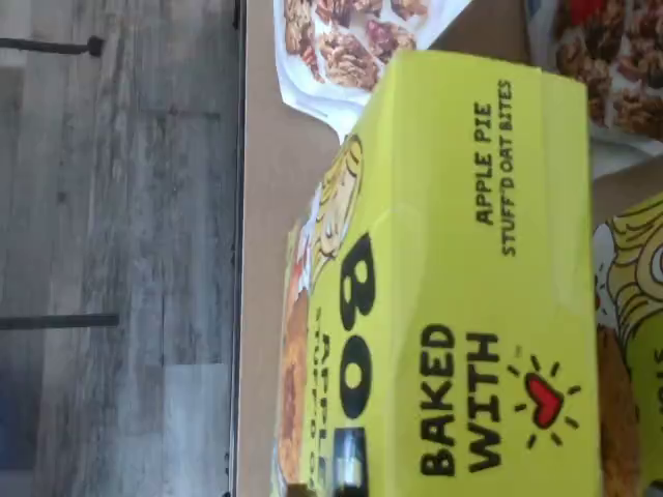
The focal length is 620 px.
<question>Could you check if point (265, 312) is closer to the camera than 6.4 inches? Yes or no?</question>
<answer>no</answer>
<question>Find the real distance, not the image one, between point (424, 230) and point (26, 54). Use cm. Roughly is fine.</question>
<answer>111 centimetres</answer>
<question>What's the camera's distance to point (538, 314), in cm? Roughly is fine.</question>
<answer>13 centimetres</answer>
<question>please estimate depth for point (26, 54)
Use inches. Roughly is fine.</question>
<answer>41 inches</answer>
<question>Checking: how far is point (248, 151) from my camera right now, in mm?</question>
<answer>291 millimetres</answer>
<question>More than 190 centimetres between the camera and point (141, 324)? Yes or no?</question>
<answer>no</answer>
